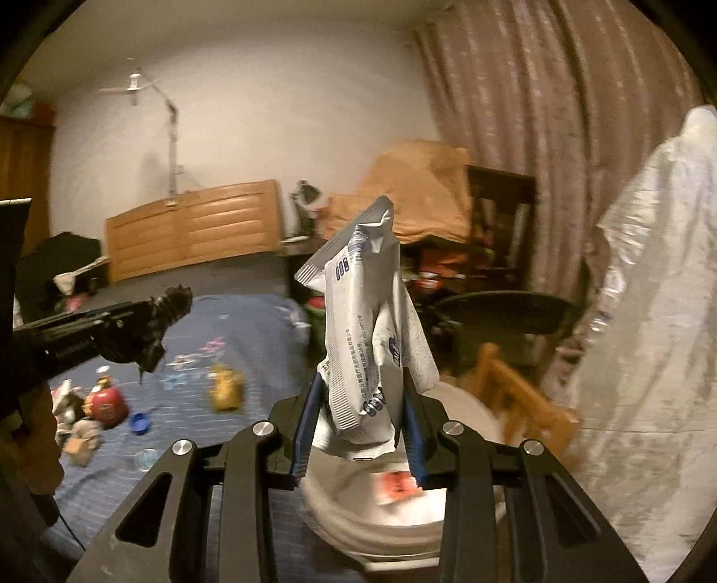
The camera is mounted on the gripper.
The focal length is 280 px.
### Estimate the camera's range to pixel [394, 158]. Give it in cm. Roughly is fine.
164 centimeters

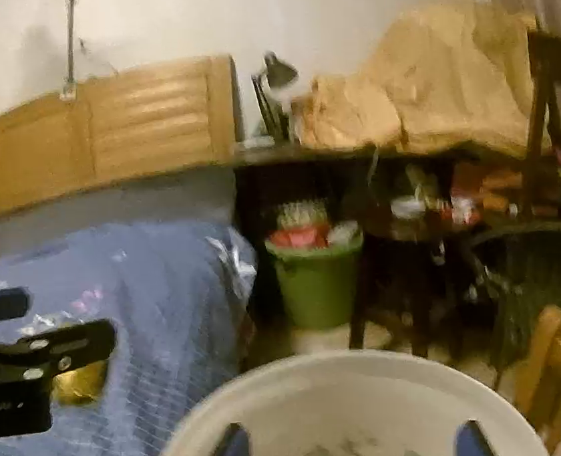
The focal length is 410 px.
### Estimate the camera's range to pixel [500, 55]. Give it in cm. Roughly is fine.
123 centimeters

